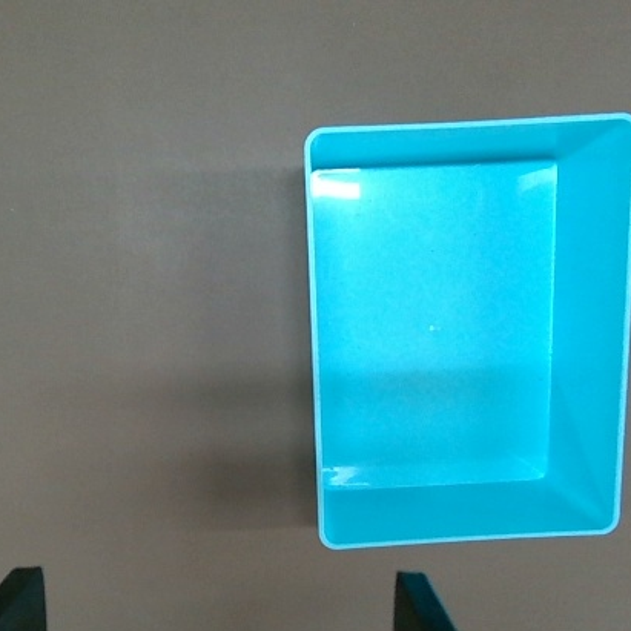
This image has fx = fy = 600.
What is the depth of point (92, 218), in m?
0.528
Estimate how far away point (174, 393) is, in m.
0.553
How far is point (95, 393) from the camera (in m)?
0.553
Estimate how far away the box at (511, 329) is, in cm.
47.9
